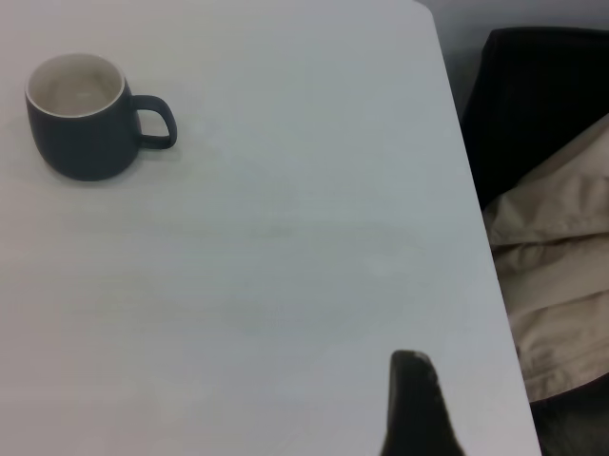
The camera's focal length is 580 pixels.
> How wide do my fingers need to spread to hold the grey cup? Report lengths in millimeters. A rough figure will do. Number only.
98
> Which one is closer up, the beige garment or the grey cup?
grey cup
